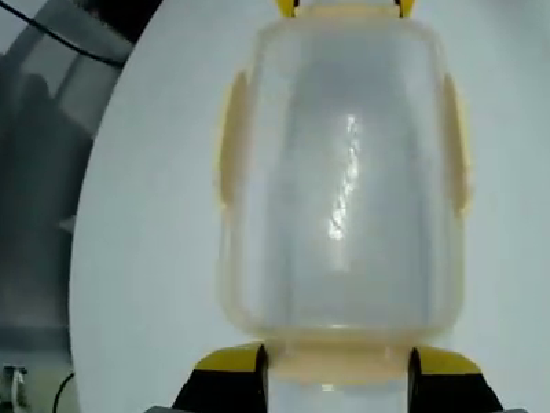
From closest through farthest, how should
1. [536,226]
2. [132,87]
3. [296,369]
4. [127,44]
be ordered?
[296,369], [536,226], [132,87], [127,44]

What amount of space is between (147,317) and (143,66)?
0.967 ft

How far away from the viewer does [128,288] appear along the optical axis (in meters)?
0.246

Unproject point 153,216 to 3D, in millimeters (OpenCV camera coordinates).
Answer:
(-115, 8, 257)

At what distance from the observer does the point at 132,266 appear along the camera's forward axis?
0.250 m

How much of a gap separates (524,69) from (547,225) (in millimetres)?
187

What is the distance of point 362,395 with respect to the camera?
17.9 centimetres

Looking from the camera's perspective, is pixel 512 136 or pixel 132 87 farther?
pixel 132 87

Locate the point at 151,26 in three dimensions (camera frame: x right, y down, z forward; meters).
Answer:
(-0.198, -0.264, 0.350)

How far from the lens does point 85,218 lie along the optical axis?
28.1 centimetres

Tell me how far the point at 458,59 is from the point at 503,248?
0.198 meters

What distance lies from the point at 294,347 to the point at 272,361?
0.037ft

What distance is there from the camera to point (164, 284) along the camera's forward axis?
0.238 meters

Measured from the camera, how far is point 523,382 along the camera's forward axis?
0.471 feet

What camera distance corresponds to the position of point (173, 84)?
296 millimetres

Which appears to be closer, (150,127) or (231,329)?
(231,329)

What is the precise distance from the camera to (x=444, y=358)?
80 mm

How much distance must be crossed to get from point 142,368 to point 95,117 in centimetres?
31.8

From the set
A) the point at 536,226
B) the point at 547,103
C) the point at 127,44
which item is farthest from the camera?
the point at 127,44

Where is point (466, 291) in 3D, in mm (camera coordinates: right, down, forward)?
(143, 65, 180)

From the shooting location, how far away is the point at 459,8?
0.822 ft

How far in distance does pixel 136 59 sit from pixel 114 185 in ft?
0.598

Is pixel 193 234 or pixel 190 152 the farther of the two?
pixel 190 152
